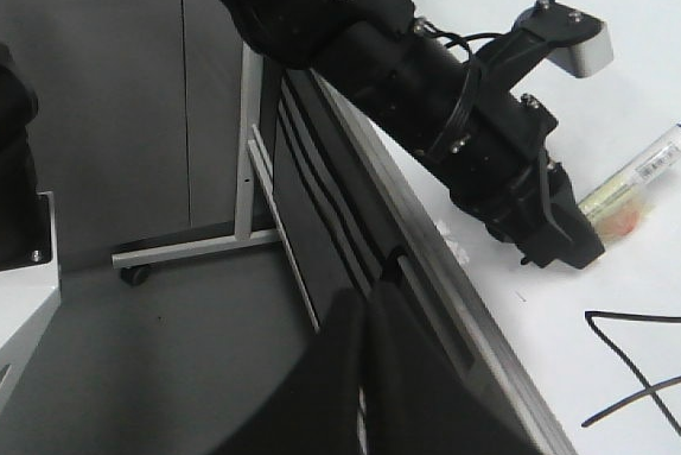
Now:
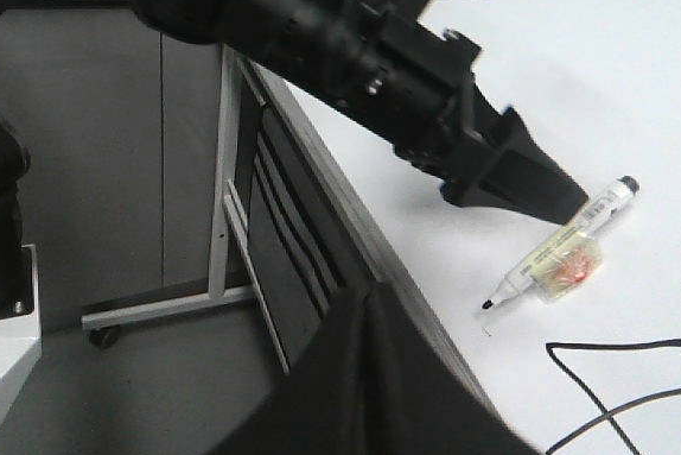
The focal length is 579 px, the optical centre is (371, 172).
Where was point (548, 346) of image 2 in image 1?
[588, 314]
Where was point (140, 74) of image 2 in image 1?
[161, 13]
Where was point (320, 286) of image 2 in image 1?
[345, 237]
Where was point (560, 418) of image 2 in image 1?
[598, 391]
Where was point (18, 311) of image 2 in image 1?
[36, 260]
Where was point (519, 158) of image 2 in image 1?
moved
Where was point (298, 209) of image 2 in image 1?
[323, 157]
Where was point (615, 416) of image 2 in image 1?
[658, 391]
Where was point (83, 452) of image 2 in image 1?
[116, 384]
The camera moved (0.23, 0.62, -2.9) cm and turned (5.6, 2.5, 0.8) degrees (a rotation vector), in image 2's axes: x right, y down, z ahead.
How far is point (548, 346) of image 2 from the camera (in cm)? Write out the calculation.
Match in image 1: (588, 314)
Lens distortion: small
With the camera's turn undone = (588, 314) rotated by (-5.6, -2.5, -0.8) degrees = (568, 370)
Parallax in y = 370 - 346 = 24 px
Pixels from centre = 370 - 172 = 198 px
Depth = (focal length × move down - pixels from centre × move ahead) / parallax = (579 × 0.62 - 198 × (-2.9)) / 24 = (358.98 - (-574.2)) / 24 = 933.18 / 24 = 38.9 cm
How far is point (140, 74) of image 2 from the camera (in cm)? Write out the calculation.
Match in image 1: (161, 13)
Lens distortion: small
With the camera's turn undone = (161, 13) rotated by (-5.6, -2.5, -0.8) degrees = (135, 73)
Parallax in x = 135 - 140 = -5 px, too small to triangulate
Depth by eye ≈ 98.2 cm
